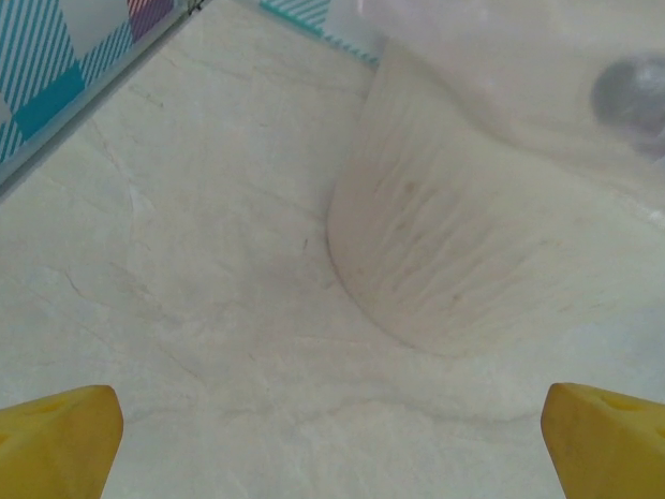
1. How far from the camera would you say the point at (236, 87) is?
approx. 43.2 cm
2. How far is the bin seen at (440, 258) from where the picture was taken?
approx. 23.5 cm
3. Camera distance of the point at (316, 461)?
approx. 29.3 cm
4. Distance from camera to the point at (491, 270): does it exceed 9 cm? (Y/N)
Y
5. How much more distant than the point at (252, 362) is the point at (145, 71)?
approx. 9.8 cm
